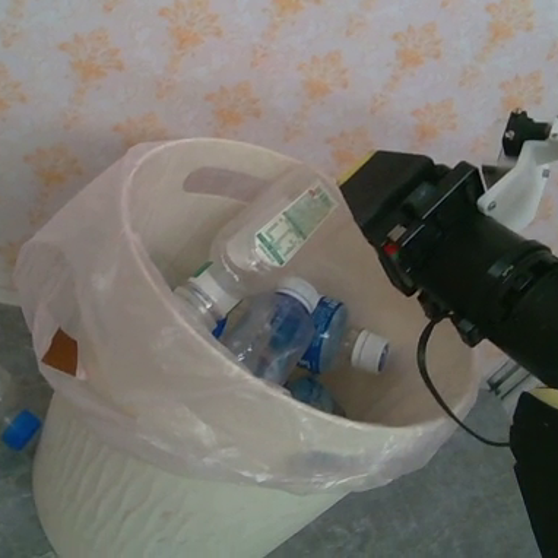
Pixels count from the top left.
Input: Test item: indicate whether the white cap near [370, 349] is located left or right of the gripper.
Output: right
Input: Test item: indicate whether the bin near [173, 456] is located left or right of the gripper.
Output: left
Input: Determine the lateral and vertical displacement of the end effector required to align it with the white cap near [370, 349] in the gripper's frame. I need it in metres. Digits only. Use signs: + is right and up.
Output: [0.113, -0.226]
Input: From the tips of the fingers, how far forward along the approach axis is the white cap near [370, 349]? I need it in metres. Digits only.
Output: 0.292
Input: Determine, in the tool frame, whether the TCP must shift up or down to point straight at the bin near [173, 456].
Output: down
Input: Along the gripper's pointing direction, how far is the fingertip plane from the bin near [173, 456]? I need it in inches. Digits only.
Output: 5.3
